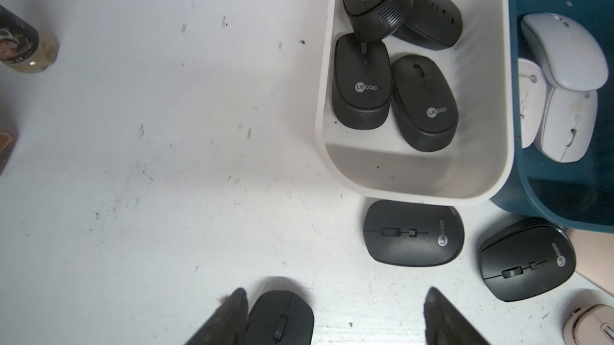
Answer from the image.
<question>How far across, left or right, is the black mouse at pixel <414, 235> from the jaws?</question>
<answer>Probably 71mm to the right.</answer>
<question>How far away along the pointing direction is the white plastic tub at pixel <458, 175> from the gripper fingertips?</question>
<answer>The white plastic tub is 144mm ahead.</answer>
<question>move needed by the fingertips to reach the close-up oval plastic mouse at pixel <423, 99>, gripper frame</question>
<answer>Approximately 86mm to the right, 39mm up and 166mm forward.</answer>
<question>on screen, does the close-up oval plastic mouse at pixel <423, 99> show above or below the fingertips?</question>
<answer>In the camera image, the close-up oval plastic mouse at pixel <423, 99> is above the fingertips.</answer>
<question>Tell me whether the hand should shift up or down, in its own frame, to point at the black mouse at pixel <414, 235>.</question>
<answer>For pointing at the black mouse at pixel <414, 235>, the required vertical shift in the end effector's frame is down.</answer>
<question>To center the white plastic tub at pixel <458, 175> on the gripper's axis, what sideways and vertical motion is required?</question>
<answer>To center the white plastic tub at pixel <458, 175> on the tool axis, the gripper moves 124mm to the right and 27mm down.</answer>
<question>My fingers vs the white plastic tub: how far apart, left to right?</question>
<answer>For the white plastic tub: 124mm to the right.</answer>
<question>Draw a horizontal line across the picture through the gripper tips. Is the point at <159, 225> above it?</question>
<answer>Yes.</answer>
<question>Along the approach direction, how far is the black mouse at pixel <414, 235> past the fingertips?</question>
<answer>About 98mm along the axis.</answer>
